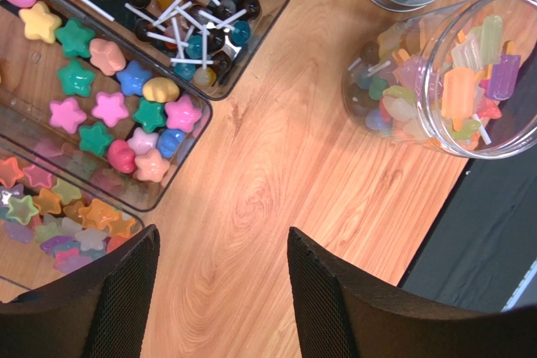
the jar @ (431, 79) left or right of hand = right
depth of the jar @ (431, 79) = 18.1 cm
